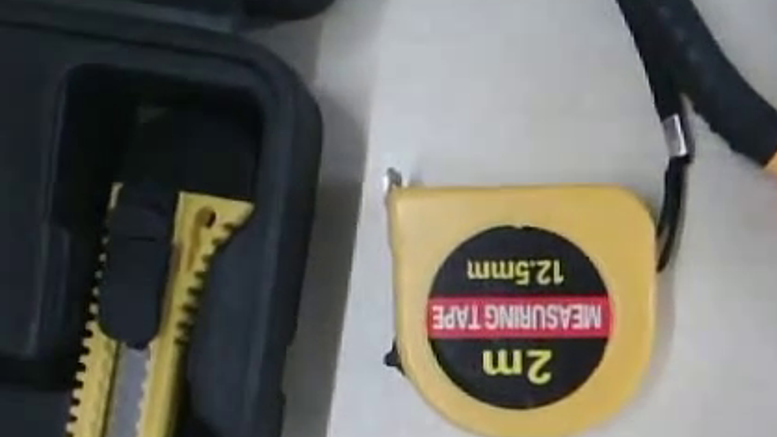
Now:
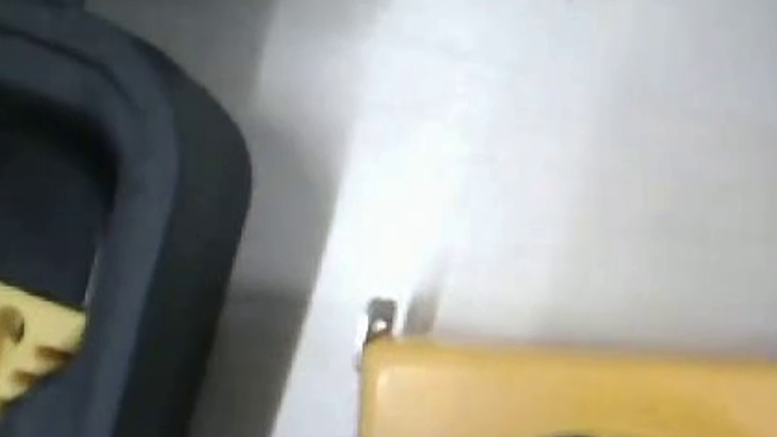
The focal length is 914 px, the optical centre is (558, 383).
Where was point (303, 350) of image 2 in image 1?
[363, 219]
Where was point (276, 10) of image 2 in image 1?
[322, 31]
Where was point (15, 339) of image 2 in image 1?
[207, 225]
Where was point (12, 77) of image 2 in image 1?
[206, 75]
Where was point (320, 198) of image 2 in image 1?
[361, 131]
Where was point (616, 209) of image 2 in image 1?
[525, 110]
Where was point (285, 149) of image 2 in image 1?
[337, 107]
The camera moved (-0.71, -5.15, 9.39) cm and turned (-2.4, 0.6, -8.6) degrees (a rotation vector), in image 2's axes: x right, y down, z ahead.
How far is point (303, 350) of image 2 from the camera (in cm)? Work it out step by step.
In image 1: (363, 219)
Lens distortion: small
With the camera's turn undone = (363, 219) rotated by (2.4, -0.6, 8.6) degrees = (381, 150)
Disparity in y = 150 - 350 = -200 px
Pixels from centre = 150 - 383 = -233 px
Depth = (focal length × move down - pixels from centre × move ahead) / disparity = (914 × (-5.15) - (-233) × 9.39) / (-200) = (-4707.1 - (-2187.87)) / (-200) = -2519.23 / (-200) = 12.6 cm
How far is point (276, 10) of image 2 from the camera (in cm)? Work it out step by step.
In image 1: (322, 31)
Lens distortion: small
With the camera's turn undone = (322, 31) rotated by (2.4, -0.6, 8.6) degrees = (367, -48)
Disparity in x = 367 - 276 = 91 px
Pixels from centre = 367 - 558 = -191 px
Depth = (focal length × move right - pixels from centre × move ahead) / disparity = (914 × (-0.71) - (-191) × 9.39) / 91 = (-648.94 - (-1793.49)) / 91 = 1144.55 / 91 = 12.6 cm
